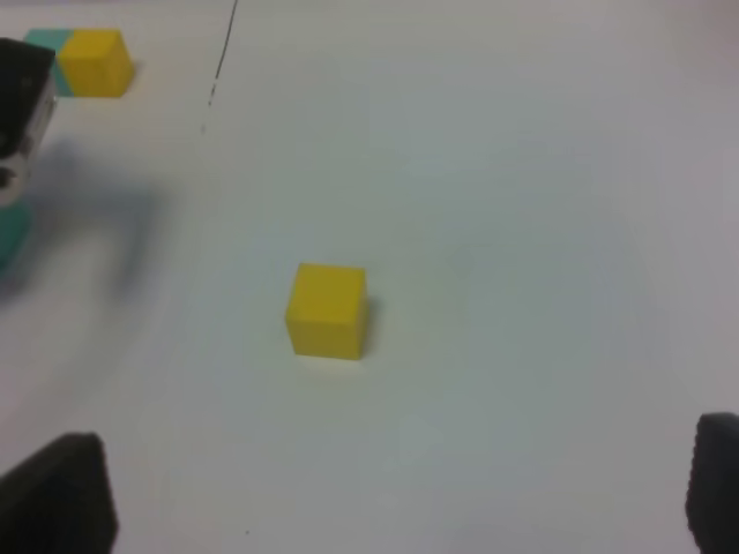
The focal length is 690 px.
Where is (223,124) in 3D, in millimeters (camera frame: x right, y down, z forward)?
(-107, -117, 521)

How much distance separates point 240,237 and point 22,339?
0.14 meters

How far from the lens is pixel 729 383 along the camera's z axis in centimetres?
36.0

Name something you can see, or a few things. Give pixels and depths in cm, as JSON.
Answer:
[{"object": "template", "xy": [94, 65], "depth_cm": 51.2}]

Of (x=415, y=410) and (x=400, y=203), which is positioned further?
(x=400, y=203)

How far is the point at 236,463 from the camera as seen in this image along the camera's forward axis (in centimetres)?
35.1

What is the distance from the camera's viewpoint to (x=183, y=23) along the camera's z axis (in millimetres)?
609

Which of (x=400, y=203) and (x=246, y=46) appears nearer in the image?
(x=400, y=203)

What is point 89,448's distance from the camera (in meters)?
0.11

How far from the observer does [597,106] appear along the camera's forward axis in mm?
502

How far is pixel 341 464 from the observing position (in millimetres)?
347

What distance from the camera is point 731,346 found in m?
0.37

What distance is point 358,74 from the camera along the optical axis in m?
0.55

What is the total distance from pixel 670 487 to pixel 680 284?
4.90 inches

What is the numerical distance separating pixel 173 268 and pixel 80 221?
84 mm

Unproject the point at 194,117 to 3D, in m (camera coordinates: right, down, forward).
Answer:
(-0.130, -0.124, 0.528)

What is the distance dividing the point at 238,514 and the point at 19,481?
0.826 feet
